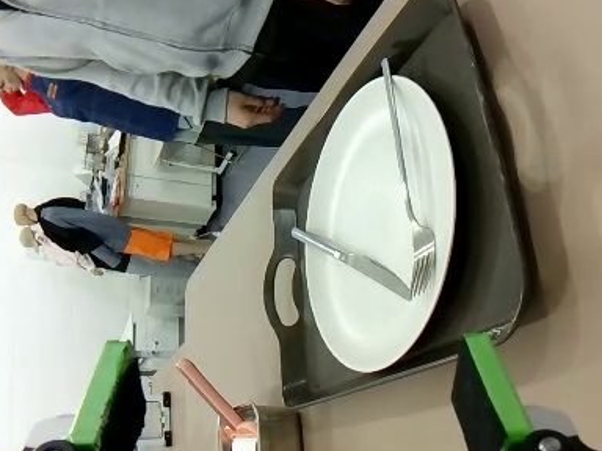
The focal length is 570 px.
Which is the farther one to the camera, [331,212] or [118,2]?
[118,2]

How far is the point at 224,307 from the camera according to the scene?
999mm

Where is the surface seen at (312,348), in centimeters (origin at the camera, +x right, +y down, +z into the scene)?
(1.3, 13.7, 62.3)

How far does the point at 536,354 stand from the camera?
32.4cm

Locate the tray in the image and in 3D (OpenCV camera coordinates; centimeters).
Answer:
[488,210], at (12.8, -1.0, 37.5)

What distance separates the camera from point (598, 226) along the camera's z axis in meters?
0.290

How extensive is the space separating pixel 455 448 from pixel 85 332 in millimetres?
4400

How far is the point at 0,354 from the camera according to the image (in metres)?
3.956

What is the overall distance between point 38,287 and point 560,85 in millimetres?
4569

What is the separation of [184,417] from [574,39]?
2.212 m

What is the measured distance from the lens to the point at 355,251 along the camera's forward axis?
527mm

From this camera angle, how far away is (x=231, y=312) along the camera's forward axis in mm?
953

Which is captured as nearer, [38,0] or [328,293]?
[328,293]

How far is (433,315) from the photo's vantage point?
42.0cm

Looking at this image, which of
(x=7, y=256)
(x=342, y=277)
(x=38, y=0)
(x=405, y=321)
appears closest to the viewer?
(x=405, y=321)

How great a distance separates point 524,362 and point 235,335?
638 mm

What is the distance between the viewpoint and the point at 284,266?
74.6 centimetres

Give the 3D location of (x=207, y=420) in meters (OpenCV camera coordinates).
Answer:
(-0.179, 0.376, 1.044)
